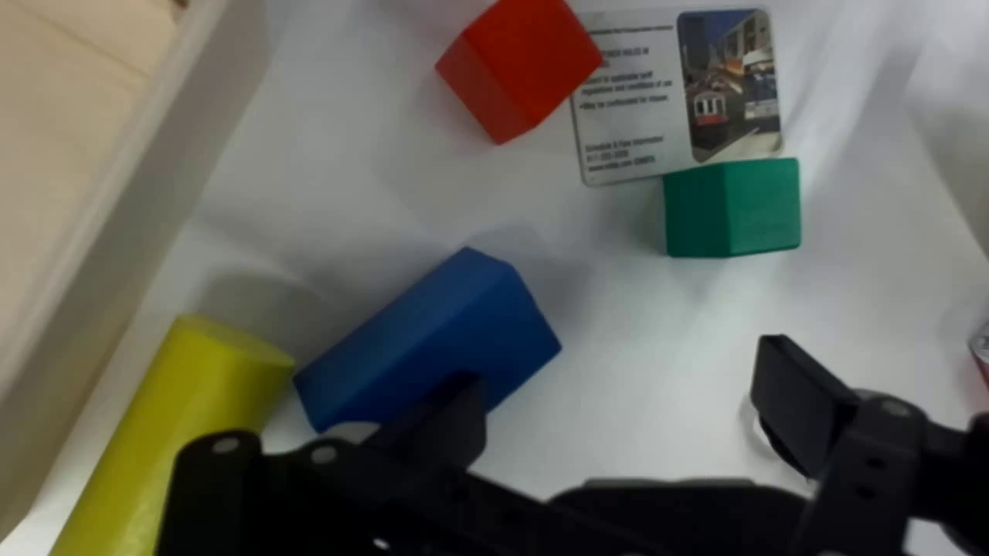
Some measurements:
To grasp the green block at (732, 199), the gripper must open about 28 millimetres.
The camera depth at the blue block at (465, 323) is 141 millimetres.
Of the pair the yellow cylinder and the green block at (732, 199), the one farther out is the green block.
As the crow flies, the blue block at (465, 323) to the green block at (732, 199) is 90 millimetres.
